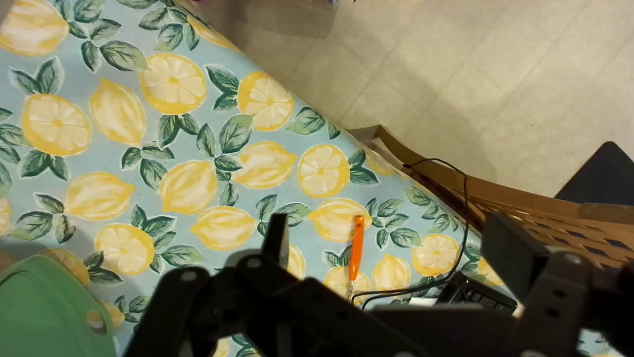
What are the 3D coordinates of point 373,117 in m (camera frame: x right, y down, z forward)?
(0.189, -0.220, 1.265)

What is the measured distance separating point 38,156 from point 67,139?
43 millimetres

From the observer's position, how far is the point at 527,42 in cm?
124.4

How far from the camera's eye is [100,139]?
458 millimetres

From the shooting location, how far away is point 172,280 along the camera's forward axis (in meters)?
0.106

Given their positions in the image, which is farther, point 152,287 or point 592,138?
point 592,138

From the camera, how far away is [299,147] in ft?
1.622

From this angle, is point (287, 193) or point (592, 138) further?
point (592, 138)

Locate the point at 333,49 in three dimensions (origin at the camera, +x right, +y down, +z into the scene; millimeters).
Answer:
(47, -431, 1191)

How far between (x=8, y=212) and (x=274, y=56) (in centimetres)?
87.5

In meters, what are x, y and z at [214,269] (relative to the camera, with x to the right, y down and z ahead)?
(-0.153, 0.130, 0.531)

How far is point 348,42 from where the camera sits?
1190 millimetres

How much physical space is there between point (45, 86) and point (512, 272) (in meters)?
0.517

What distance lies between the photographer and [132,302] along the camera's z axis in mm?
530

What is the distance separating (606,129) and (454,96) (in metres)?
0.616

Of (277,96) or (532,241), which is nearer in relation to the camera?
(532,241)

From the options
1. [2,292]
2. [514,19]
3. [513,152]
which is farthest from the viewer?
[513,152]

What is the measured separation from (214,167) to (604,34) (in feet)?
4.775

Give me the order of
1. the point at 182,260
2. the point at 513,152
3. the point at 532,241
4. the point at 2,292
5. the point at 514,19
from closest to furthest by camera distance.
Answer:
1. the point at 532,241
2. the point at 2,292
3. the point at 182,260
4. the point at 514,19
5. the point at 513,152

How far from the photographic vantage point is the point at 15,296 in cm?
41.5

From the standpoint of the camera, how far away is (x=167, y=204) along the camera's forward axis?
0.493m

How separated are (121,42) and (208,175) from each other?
0.187m

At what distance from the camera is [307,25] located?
3.817ft
